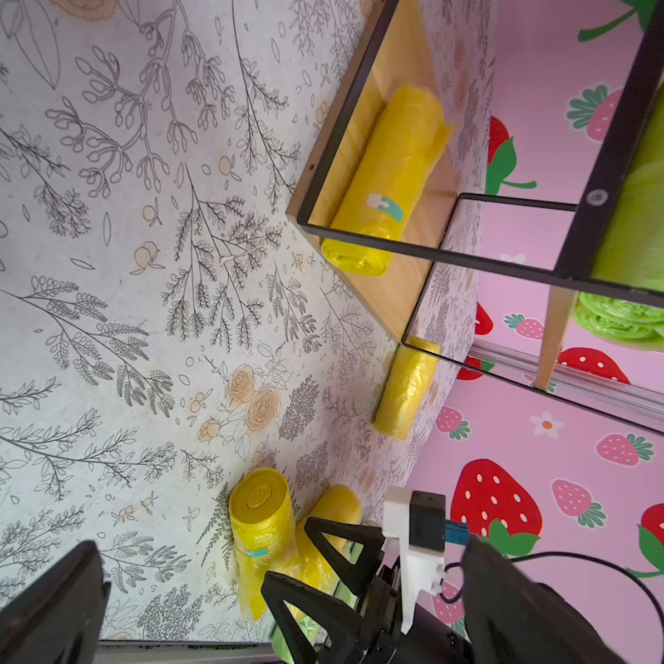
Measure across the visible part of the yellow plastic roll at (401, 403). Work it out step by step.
True size ≈ 11.1 cm
Opposite edges: (390, 436), (419, 351)
Size in pixels = √((419 − 390)² + (436 − 351)²) = 90 px
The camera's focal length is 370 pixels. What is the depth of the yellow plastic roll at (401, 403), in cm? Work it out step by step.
Depth = focal length × true size / size in pixels = 370 × 11.1 / 90 = 45.6 cm
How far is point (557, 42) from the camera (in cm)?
44.7
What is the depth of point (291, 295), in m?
0.290
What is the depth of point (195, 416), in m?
0.247
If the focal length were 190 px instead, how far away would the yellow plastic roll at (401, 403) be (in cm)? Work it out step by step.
Depth = focal length × true size / size in pixels = 190 × 11.1 / 90 = 23.4 cm
